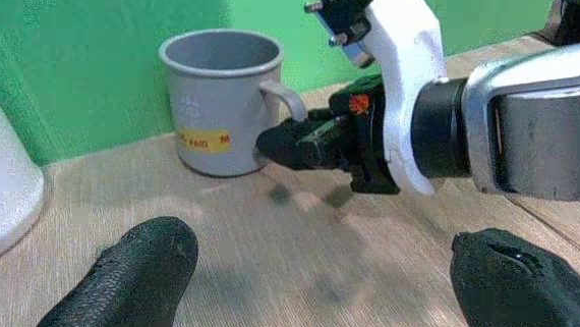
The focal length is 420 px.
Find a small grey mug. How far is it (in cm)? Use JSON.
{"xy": [226, 91], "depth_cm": 25.2}
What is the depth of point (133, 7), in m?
0.292
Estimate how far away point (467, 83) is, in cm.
17.5
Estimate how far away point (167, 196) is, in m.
0.293
